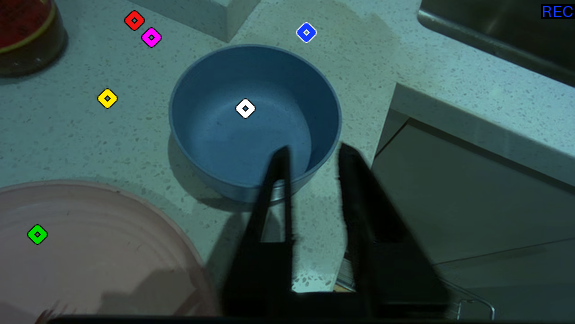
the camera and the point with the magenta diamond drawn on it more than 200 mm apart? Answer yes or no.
Yes.
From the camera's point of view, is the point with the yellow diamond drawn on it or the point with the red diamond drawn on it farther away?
The point with the red diamond drawn on it.
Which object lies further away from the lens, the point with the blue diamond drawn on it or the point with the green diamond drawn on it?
The point with the blue diamond drawn on it.
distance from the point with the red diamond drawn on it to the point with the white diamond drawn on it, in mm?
About 155 mm.
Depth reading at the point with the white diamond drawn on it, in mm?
About 249 mm.
